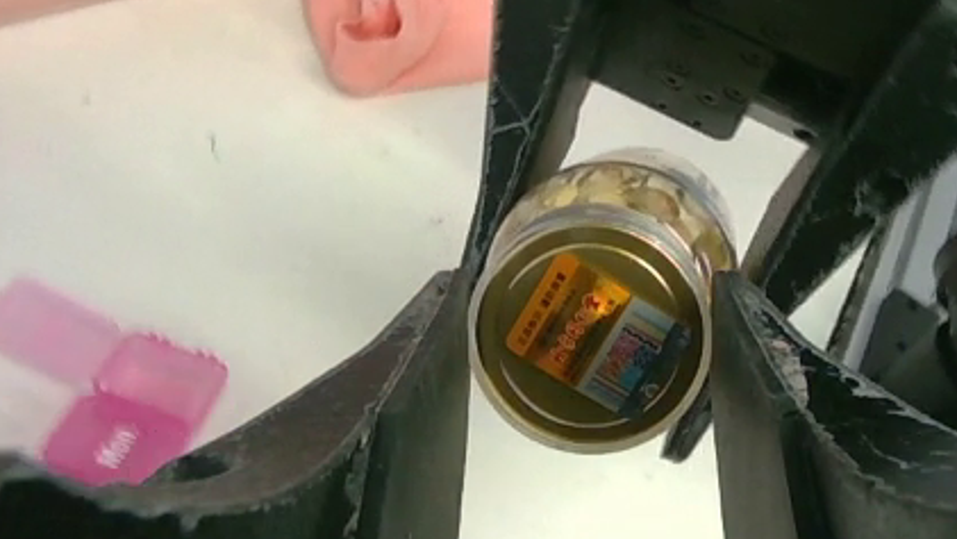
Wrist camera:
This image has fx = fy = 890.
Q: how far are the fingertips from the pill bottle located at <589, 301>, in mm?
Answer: roughly 8 mm
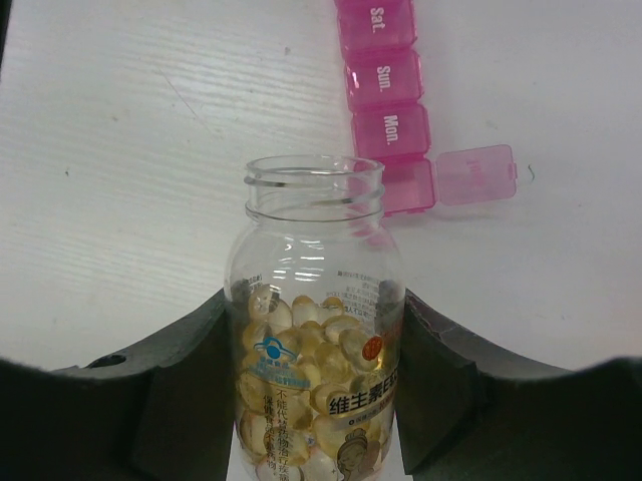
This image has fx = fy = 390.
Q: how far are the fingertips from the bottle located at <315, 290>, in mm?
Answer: roughly 53 mm
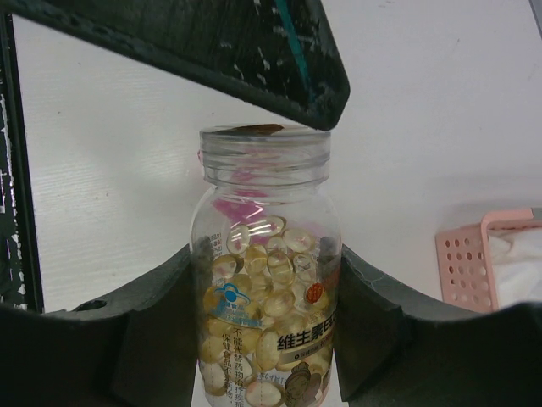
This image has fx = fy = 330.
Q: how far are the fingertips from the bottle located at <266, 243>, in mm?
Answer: roughly 62 mm
